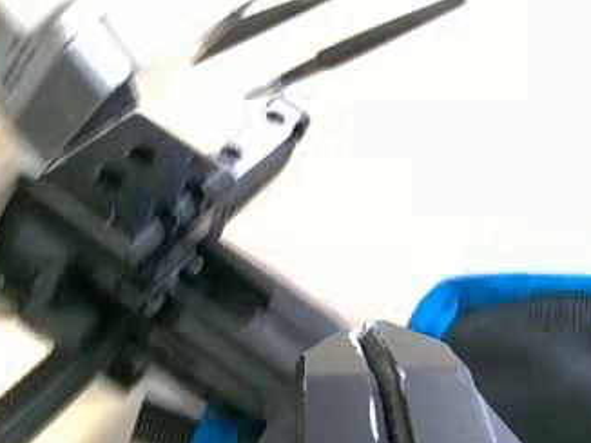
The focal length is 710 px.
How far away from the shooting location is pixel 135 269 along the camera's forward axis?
0.472 ft

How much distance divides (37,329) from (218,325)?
40 mm

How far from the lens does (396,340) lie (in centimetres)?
8.1

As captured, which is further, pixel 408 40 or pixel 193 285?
pixel 408 40

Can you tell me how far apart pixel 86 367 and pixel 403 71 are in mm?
190

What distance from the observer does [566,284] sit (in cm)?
18.7

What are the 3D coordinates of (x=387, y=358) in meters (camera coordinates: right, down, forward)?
(0.010, 0.015, 0.078)

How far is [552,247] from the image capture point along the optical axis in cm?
20.3

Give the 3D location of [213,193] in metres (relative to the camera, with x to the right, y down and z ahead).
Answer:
(-0.018, -0.006, 0.157)

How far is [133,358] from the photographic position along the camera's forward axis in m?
0.165

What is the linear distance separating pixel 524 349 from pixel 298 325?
59mm

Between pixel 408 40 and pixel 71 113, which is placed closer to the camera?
pixel 71 113

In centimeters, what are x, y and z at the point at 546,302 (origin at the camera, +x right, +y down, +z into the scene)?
(6.5, 2.1, 18.3)

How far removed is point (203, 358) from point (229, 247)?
0.087 feet

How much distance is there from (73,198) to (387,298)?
0.309 feet

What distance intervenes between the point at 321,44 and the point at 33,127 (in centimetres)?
19.6

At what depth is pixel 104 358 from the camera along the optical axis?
158 mm

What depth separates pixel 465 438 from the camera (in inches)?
2.60

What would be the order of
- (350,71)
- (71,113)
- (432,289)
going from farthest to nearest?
(350,71) > (432,289) > (71,113)

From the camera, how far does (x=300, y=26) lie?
337 mm

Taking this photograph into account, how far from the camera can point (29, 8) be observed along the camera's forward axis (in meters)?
0.143

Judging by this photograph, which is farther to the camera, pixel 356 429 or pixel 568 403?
pixel 568 403

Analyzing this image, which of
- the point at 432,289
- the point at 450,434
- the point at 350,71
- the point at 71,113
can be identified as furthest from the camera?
the point at 350,71
